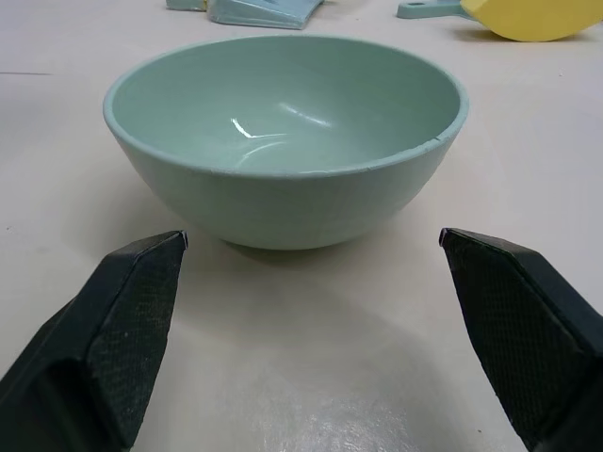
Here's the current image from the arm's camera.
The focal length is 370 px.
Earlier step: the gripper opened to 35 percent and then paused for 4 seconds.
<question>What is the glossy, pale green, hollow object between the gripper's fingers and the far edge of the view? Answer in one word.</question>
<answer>Bowl</answer>
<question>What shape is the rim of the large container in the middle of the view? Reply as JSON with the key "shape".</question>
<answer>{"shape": "round"}</answer>
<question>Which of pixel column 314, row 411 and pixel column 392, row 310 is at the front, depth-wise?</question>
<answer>pixel column 314, row 411</answer>
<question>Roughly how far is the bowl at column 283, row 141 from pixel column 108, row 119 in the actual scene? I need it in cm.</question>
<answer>~9.8 cm</answer>
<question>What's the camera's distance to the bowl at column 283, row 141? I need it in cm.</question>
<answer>~20.0 cm</answer>
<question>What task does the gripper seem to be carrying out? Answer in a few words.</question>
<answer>Reaching for a bowl</answer>
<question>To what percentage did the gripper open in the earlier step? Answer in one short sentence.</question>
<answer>The gripper opened to 35 percent.</answer>
